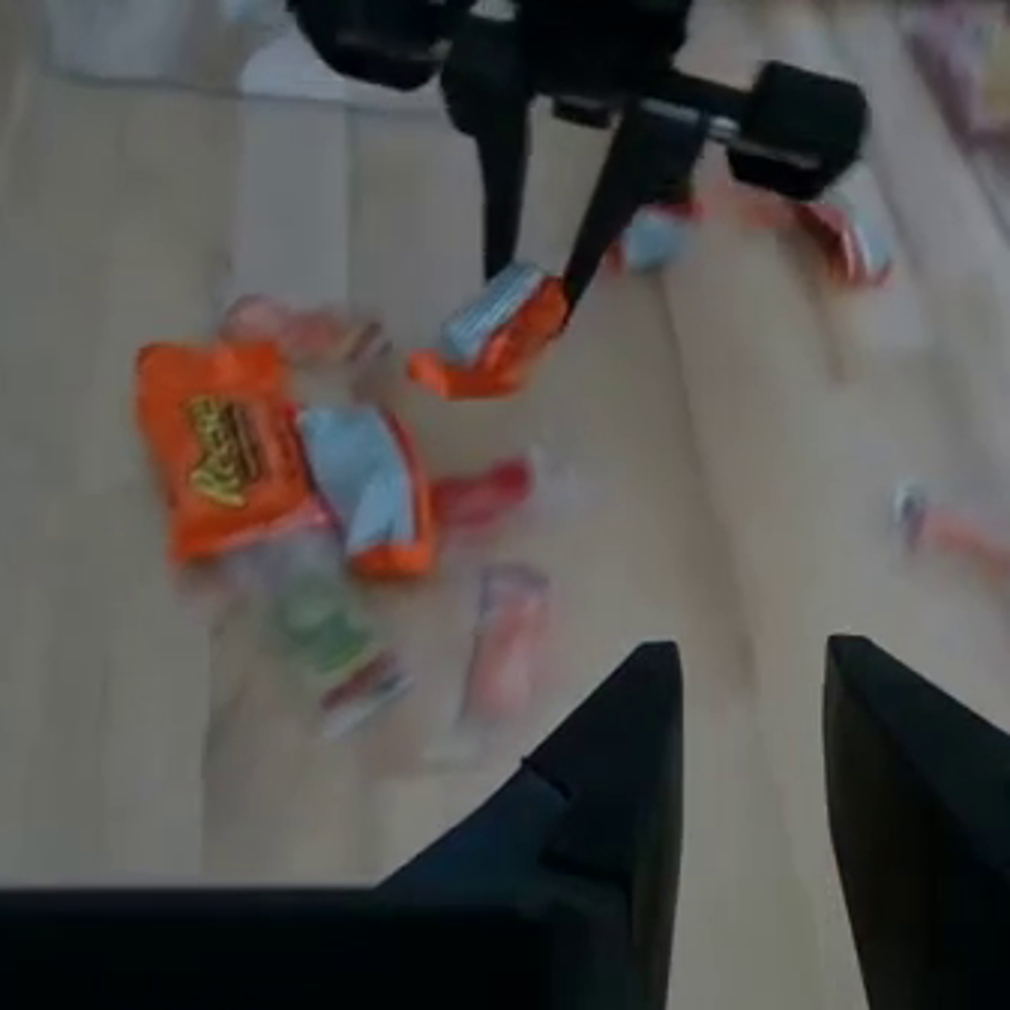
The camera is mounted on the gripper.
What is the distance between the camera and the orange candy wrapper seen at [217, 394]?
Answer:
13.7 inches
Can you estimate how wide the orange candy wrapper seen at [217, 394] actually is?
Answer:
1.8 inches
